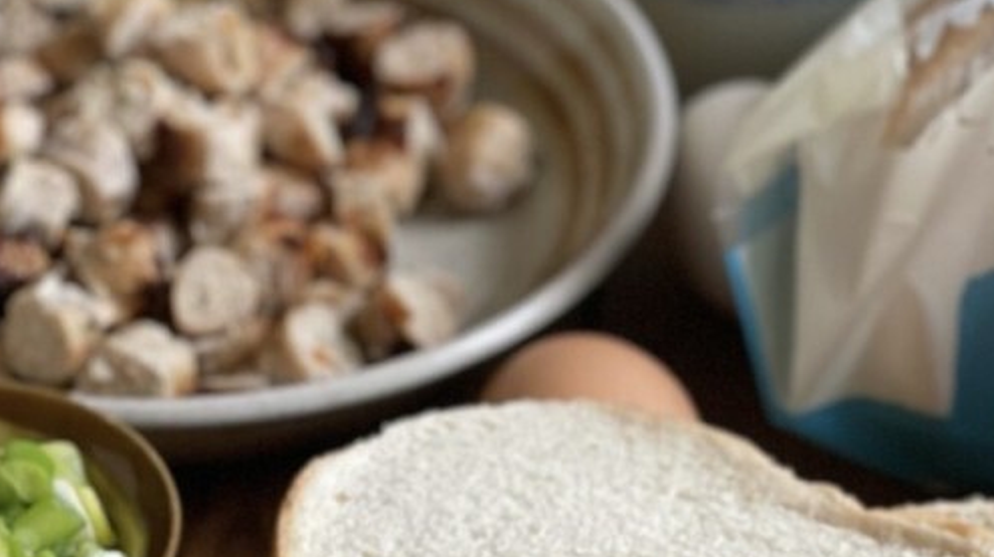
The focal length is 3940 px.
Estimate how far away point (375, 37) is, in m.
0.776
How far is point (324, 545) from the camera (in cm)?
62.9
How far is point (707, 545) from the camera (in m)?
0.635
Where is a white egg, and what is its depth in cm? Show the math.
Location: (703, 183)
Edges: (701, 298), (721, 79)
Apparent size = sqrt((721 - 701)**2 + (298 - 79)**2) = 220 px
Real size ~ 4.2 cm
Distance = focal length * real size / apparent size = 3940 * 4.2 / 220 = 75.2 cm
